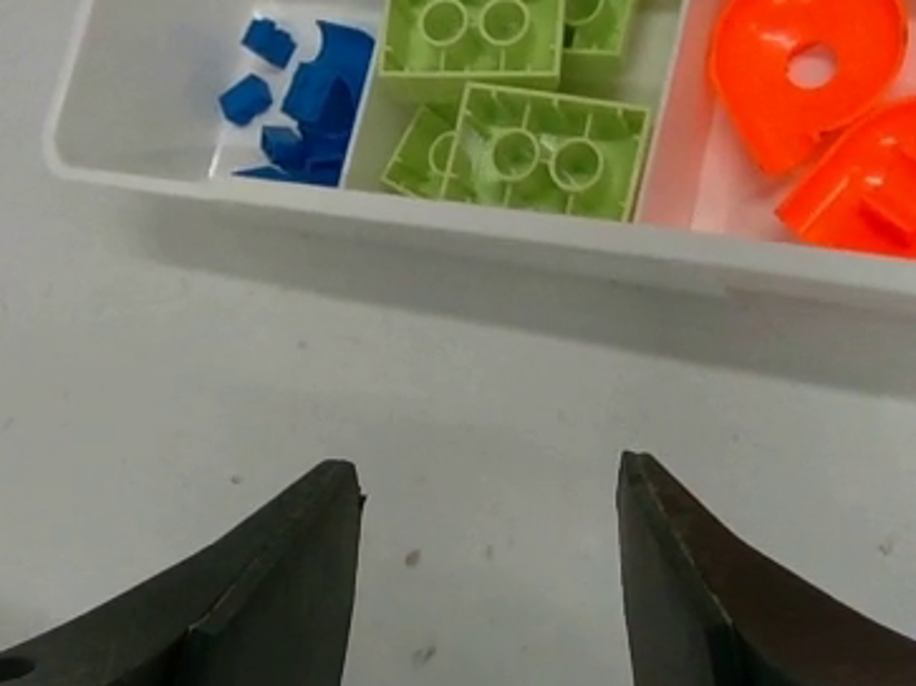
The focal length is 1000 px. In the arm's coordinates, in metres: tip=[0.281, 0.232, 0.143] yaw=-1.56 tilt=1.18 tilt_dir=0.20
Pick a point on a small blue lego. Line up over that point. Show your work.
Small blue lego: at (268, 39)
Where the gripper would land: (702, 535)
Offset right in the picture ≈ -0.131 m
Offset up in the picture ≈ 0.166 m
Picture right, in the arm's axes = (cos(yaw), sin(yaw)) = (cos(-1.56), sin(-1.56)) = (0.011, -1.000)
Picture up, in the arm's axes = (-sin(yaw), cos(yaw)) = (1.000, 0.011)
Move = offset right × picture right + offset up × picture up = -0.131 × (0.011, -1.000) + 0.166 × (1.000, 0.011) = (0.165, 0.133) m
Goal = tip + move = (0.281, 0.232) + (0.165, 0.133) = (0.446, 0.365) m
Distance to move = √(0.165² + 0.133²) = 0.212 m
Lined up before moving (within 0.02 m)? 0.212 ≥ 0.02, so no
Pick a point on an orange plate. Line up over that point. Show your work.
Orange plate: at (833, 3)
Where the gripper would land: (702, 535)
Offset right in the picture ≈ 0.047 m
Offset up in the picture ≈ 0.123 m
Picture right, in the arm's axes = (cos(yaw), sin(yaw)) = (cos(-1.56), sin(-1.56)) = (0.011, -1.000)
Picture up, in the arm's axes = (-sin(yaw), cos(yaw)) = (1.000, 0.011)
Move = offset right × picture right + offset up × picture up = 0.047 × (0.011, -1.000) + 0.123 × (1.000, 0.011) = (0.124, -0.046) m
Goal = tip + move = (0.281, 0.232) + (0.124, -0.046) = (0.405, 0.186) m
Distance to move = √(0.124² + (-0.046)²) = 0.132 m
Lined up before moving (within 0.02 m)? 0.132 ≥ 0.02, so no
